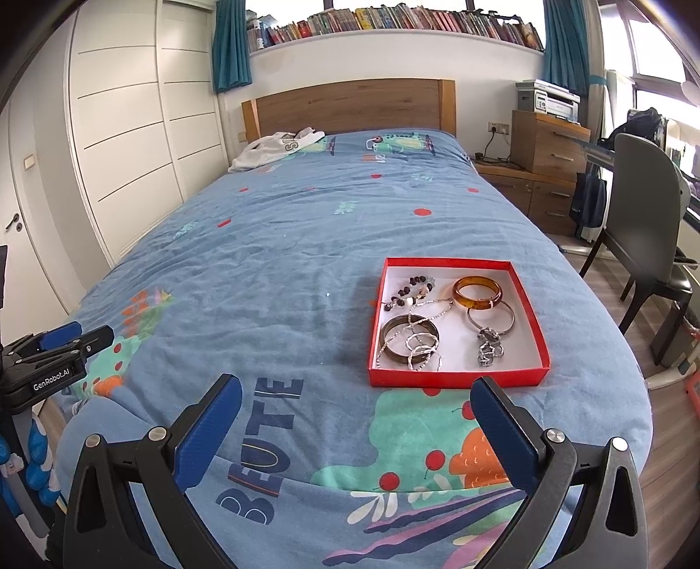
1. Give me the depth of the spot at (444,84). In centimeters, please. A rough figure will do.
133
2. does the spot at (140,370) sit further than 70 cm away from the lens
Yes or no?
No
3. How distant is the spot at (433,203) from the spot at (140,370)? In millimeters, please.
767
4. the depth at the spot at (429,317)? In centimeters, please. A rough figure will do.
36
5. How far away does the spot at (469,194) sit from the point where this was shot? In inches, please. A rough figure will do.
30
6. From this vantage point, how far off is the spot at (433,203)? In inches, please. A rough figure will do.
27
